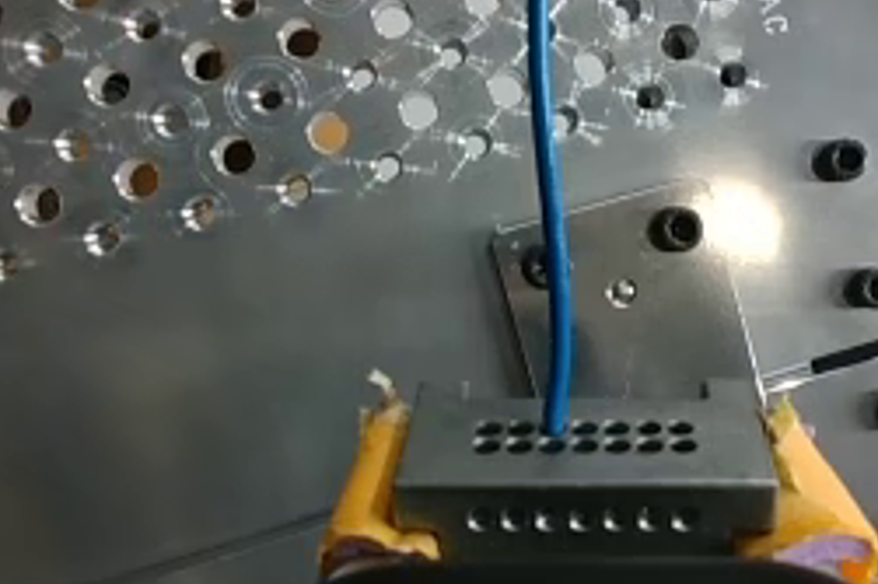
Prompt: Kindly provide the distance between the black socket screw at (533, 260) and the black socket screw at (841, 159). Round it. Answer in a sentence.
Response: I'd say 8 centimeters.

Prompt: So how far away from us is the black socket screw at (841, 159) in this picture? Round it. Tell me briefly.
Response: Estimated at 24 centimeters.

